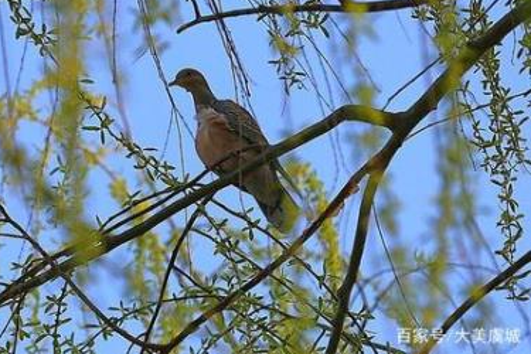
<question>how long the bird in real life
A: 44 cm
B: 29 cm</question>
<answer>B</answer>
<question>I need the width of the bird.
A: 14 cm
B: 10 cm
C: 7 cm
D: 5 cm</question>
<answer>B</answer>
